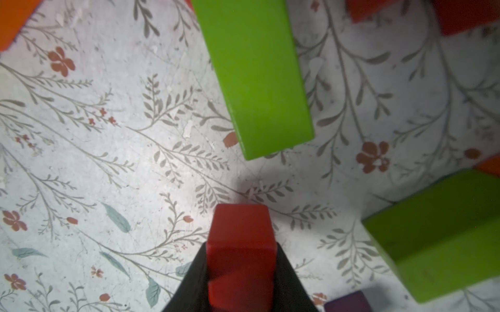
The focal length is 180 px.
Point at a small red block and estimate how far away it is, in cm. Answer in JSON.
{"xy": [242, 247], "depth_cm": 6.9}
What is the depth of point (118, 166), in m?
0.11
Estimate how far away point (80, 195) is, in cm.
12.0
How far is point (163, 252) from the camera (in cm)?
12.8
